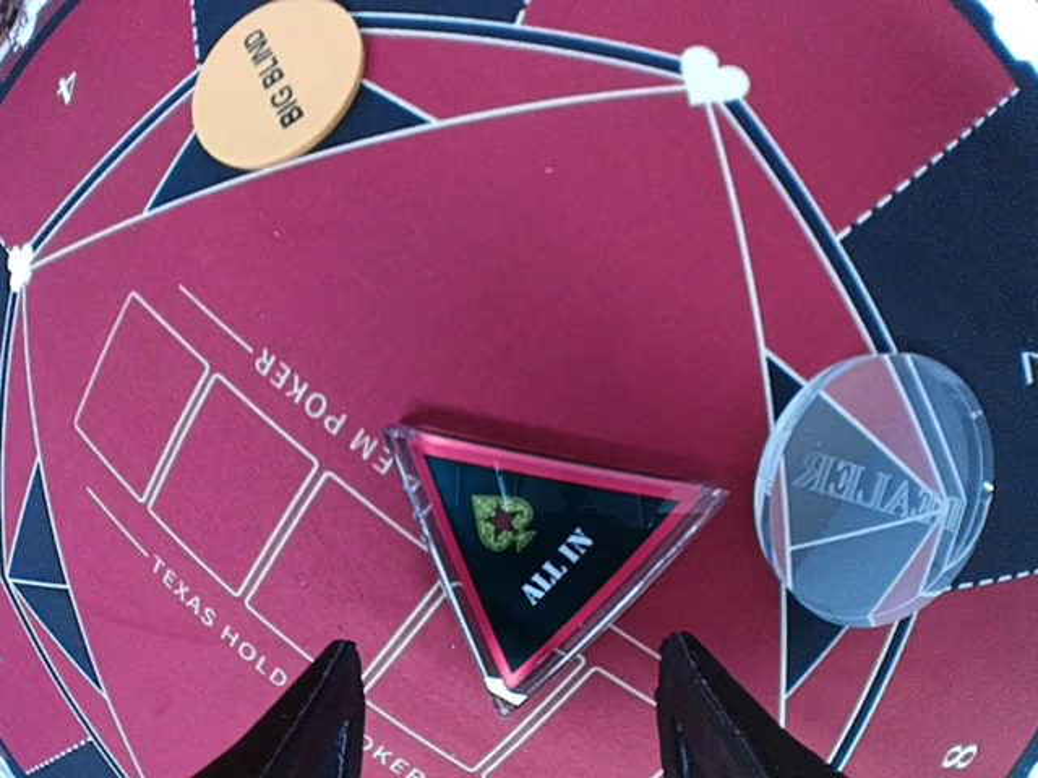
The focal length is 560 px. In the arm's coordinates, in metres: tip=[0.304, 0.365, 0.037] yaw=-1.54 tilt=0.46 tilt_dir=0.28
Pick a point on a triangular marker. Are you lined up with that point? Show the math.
Triangular marker: at (545, 543)
Spot straight below the gripper: (520, 629)
Offset right in the picture ≈ 0.006 m
Offset up in the picture ≈ 0.020 m
Picture right, in the arm's axes = (cos(yaw), sin(yaw)) = (cos(-1.54), sin(-1.54)) = (0.031, -1.000)
Picture up, in the arm's axes = (-sin(yaw), cos(yaw)) = (1.000, 0.031)
Move = offset right × picture right + offset up × picture up = 0.006 × (0.031, -1.000) + 0.020 × (1.000, 0.031) = (0.020, -0.005) m
New position = tip + move = (0.304, 0.365) + (0.020, -0.005) = (0.324, 0.360) m
Distance to move = √(0.020² + (-0.005)²) = 0.021 m
Lined up (within 0.02 m)? 0.021 ≥ 0.02, so no
